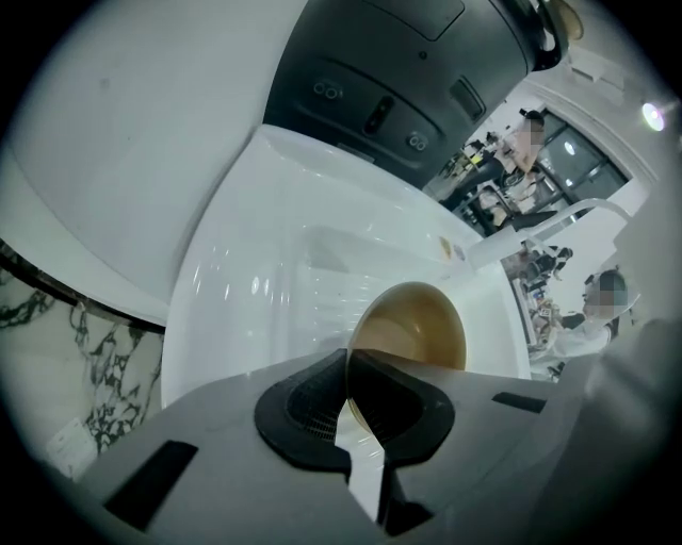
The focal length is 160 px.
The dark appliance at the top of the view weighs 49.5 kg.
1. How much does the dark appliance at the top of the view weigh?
The dark appliance weighs 49.5 kg.
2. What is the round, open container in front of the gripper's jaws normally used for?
Holding food or liquid
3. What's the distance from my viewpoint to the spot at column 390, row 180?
210 mm.
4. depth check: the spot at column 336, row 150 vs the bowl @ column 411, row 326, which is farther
The spot at column 336, row 150.
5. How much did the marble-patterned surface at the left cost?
The photo can't tell us what the marble-patterned surface cost.
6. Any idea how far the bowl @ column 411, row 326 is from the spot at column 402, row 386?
90 mm.
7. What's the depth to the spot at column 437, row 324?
138 mm.
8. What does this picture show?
A gripper with black jaws is at a tan, round container on a glossy white surface, with a large dark appliance above and people in the room behind.
